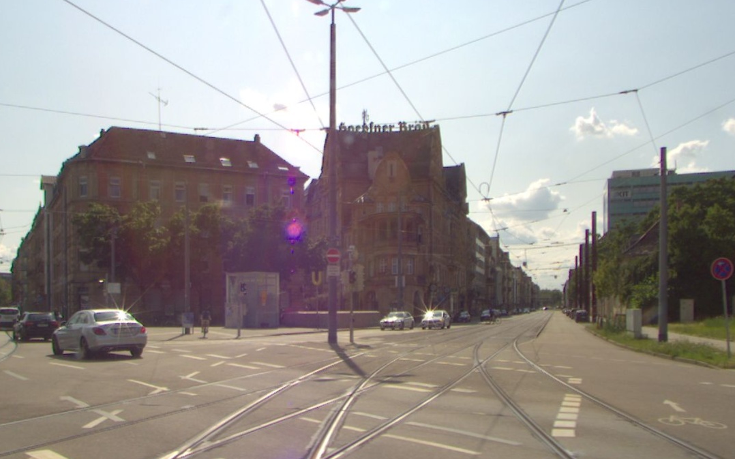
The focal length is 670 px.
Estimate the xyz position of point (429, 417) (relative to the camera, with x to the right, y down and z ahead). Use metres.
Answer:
(0.83, 2.46, 9.08)

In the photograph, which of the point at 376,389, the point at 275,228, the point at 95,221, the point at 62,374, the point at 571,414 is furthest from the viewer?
the point at 275,228

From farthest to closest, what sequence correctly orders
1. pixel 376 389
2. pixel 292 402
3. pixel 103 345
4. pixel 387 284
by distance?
pixel 387 284
pixel 103 345
pixel 376 389
pixel 292 402

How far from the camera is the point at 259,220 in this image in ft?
210

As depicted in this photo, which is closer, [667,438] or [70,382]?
[667,438]

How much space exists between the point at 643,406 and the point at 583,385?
2.96 meters

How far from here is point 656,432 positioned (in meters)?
8.34

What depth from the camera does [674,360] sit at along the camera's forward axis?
874 inches

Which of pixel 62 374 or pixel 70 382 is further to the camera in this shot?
pixel 62 374

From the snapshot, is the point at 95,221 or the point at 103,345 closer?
the point at 103,345

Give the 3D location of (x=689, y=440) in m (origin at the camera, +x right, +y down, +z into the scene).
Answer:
(3.65, 2.33, 7.95)

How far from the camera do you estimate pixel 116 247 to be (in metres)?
56.1

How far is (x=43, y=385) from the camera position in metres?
11.8

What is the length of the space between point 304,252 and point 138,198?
17.6 metres

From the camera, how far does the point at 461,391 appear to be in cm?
1207

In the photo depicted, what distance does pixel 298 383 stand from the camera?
513 inches

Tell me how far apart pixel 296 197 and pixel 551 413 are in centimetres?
6629

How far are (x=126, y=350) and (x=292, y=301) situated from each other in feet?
171

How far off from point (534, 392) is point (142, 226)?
4929cm

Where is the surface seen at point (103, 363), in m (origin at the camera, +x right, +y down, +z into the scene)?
(-6.66, 3.21, 15.99)

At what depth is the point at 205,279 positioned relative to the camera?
60.5 meters

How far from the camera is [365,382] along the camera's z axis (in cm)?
1368

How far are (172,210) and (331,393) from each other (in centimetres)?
5934
